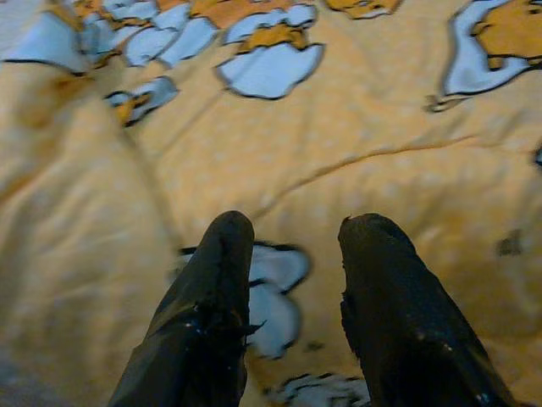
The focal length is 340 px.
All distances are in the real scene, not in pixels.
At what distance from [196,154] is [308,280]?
0.502ft

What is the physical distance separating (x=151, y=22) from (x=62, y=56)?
0.961 feet

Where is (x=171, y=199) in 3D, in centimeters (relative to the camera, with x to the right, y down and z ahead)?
(-8.5, 0.0, 29.2)

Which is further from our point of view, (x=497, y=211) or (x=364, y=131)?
(x=364, y=131)

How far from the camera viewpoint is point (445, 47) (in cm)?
35.4

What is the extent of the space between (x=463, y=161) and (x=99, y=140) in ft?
1.012

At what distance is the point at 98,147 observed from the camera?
12.00 inches

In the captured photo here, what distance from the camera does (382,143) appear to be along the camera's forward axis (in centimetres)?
28.1

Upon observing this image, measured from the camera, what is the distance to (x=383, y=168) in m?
0.266

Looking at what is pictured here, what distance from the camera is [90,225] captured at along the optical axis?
0.886 ft

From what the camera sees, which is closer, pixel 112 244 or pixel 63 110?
pixel 112 244

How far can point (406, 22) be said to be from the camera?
1.344 ft

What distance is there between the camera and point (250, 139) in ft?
1.047

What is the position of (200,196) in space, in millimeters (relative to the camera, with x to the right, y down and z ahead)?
(-60, -2, 287)

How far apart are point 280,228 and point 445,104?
0.595 feet

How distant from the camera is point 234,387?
0.220 feet

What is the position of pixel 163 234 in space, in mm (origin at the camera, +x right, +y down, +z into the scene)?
(-88, 29, 280)

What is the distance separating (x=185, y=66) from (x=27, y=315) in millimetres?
328

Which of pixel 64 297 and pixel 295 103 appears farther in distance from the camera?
pixel 295 103

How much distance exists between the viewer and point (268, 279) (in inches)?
11.05

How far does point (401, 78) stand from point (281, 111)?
0.122m
